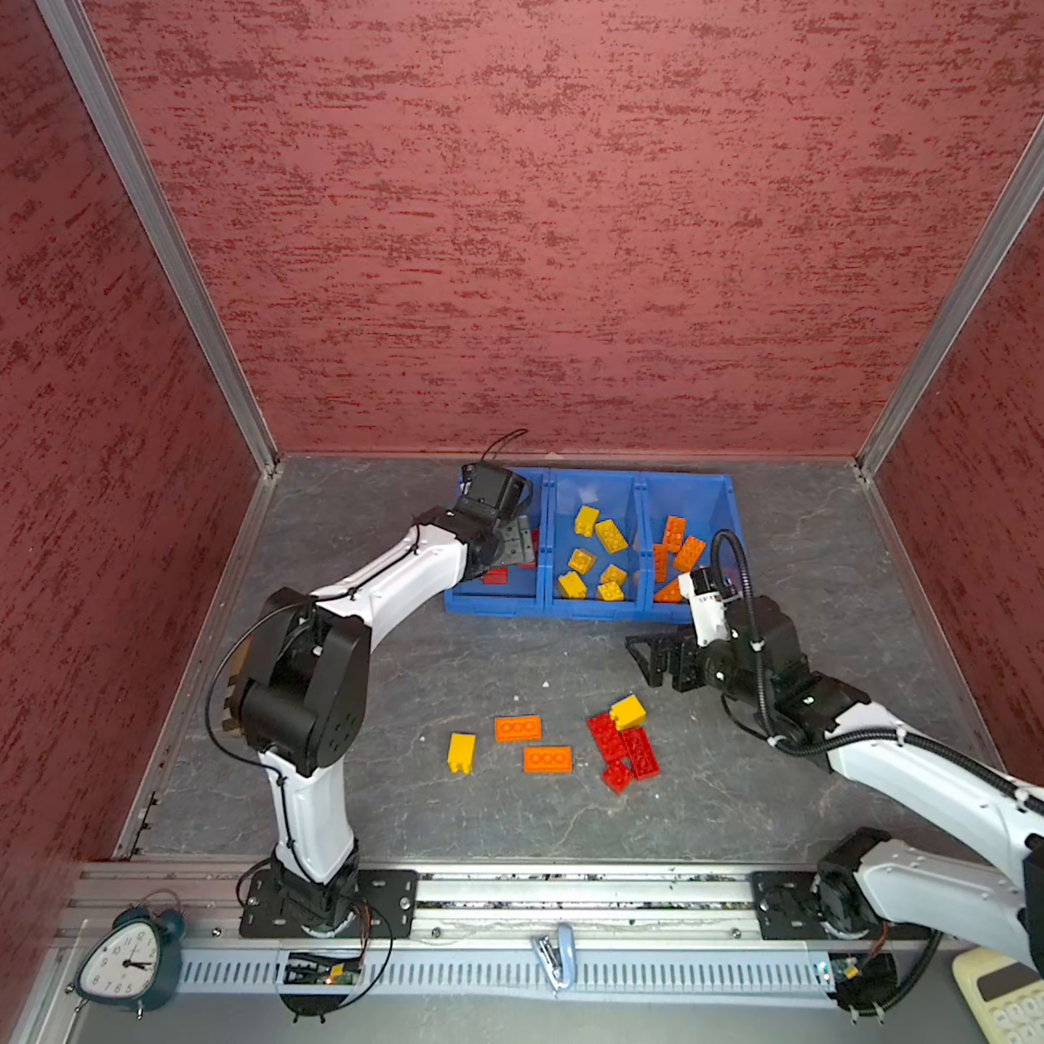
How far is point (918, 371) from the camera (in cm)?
108.1
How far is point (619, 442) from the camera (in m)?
1.249
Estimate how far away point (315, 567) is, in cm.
108.3
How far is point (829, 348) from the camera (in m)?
1.068
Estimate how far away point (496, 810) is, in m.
0.836
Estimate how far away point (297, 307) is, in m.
1.019
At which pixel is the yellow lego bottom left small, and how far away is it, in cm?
(462, 749), 85.9 cm
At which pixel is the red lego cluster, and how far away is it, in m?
(626, 753), 0.863 m
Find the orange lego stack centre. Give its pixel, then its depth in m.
(535, 759), 0.868 m
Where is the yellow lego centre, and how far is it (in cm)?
(628, 712), 89.1 cm
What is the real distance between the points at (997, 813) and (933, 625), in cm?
68.9
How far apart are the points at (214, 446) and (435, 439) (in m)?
0.389
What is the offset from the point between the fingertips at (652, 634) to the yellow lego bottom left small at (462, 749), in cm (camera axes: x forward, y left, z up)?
0.5, 25.9, -15.8
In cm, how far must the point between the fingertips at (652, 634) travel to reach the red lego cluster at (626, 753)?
16.9
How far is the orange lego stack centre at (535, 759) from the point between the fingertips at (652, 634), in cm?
23.7
